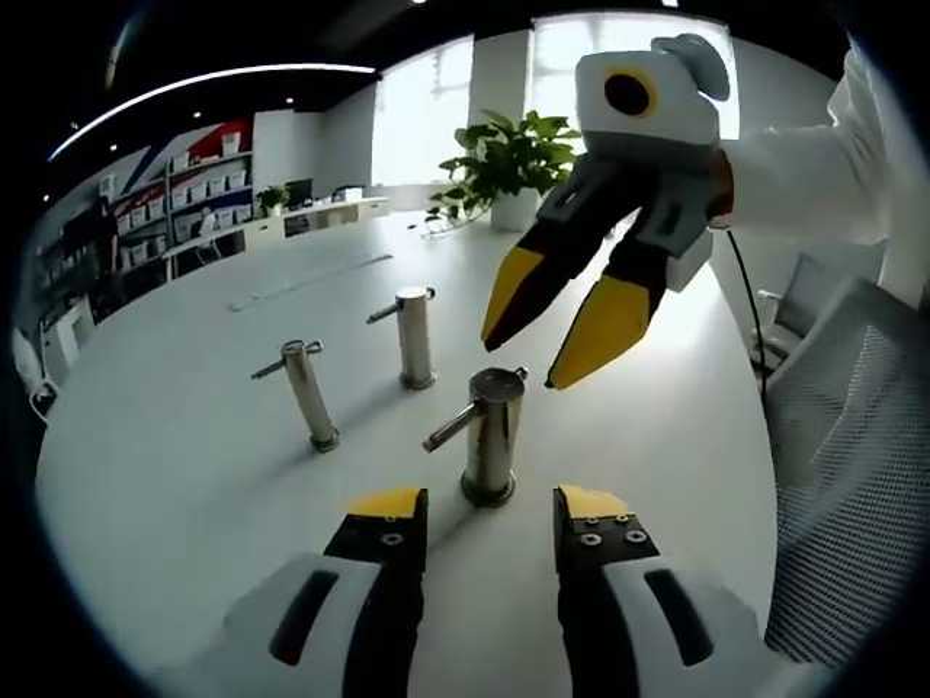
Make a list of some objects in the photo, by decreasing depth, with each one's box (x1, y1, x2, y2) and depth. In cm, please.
1. black computer monitor: [286, 179, 312, 209], 283.5 cm
2. green potted plant: [257, 186, 291, 217], 232.2 cm
3. green potted plant: [427, 111, 580, 231], 67.8 cm
4. metal cylinder with handle: [366, 286, 436, 390], 17.5 cm
5. metal cylinder with handle: [251, 340, 339, 452], 12.3 cm
6. metal cylinder with handle: [423, 366, 527, 506], 10.5 cm

